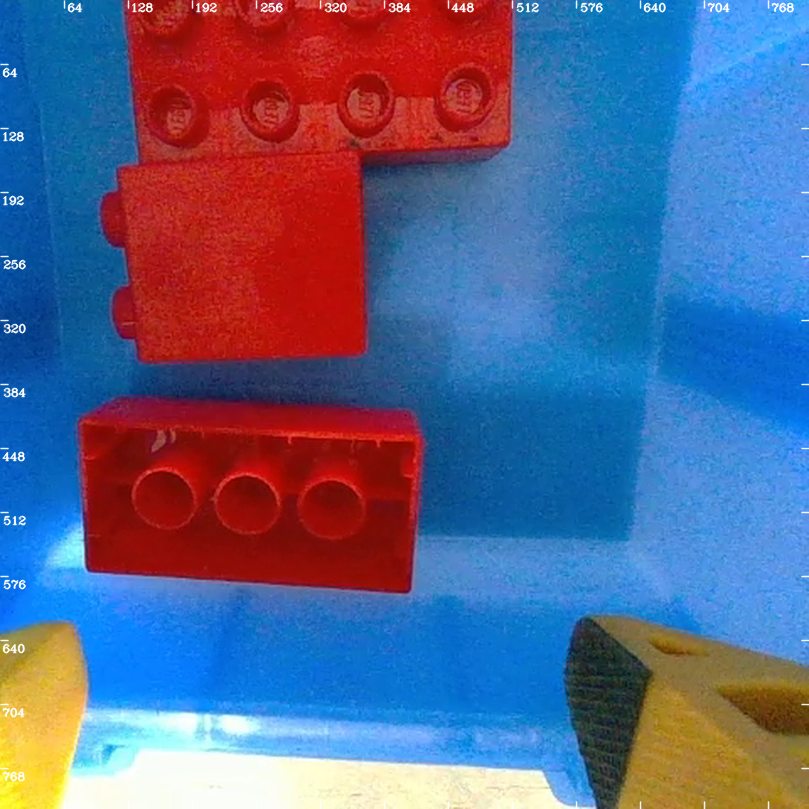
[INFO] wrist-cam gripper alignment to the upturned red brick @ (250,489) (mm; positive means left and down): [14, -1]
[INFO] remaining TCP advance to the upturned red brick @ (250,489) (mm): 41
